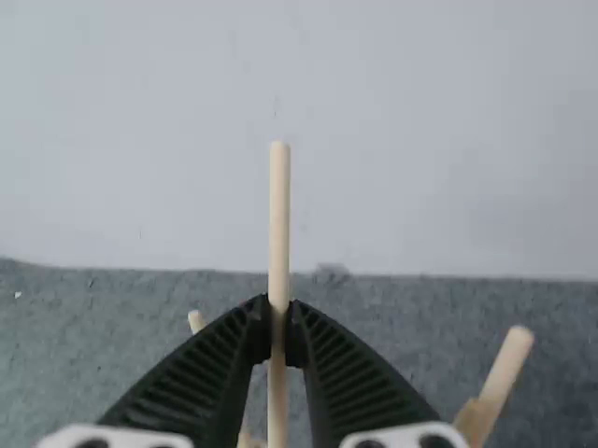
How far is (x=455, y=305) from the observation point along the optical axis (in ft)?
1.329

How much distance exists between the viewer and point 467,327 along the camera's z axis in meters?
0.385

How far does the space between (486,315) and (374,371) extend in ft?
1.114

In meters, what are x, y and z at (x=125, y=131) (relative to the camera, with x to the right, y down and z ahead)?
(-0.155, -0.082, 0.389)

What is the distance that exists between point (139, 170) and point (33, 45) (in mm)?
135

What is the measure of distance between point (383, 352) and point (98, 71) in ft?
1.137

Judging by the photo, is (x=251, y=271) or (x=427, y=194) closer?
(x=427, y=194)

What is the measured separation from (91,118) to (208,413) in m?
0.372

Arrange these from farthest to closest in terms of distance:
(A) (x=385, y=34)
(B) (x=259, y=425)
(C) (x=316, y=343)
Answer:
(B) (x=259, y=425) > (A) (x=385, y=34) > (C) (x=316, y=343)

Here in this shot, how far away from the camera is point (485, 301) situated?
15.66 inches

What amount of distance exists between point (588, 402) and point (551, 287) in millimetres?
109

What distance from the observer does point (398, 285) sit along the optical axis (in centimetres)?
44.1

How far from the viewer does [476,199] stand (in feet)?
1.158

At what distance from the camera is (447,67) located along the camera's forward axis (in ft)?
0.910

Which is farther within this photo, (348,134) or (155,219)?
(155,219)

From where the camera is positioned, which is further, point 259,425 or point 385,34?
point 259,425

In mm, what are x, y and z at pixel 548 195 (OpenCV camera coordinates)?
(200, -20, 336)

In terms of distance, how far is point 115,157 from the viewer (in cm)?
41.6

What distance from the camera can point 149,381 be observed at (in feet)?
0.284

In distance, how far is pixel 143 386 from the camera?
8.5 centimetres

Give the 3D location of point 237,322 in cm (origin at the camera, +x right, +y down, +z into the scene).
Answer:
(-1.5, 2.7, 11.1)

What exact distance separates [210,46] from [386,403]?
294mm

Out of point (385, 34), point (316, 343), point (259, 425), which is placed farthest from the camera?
point (259, 425)
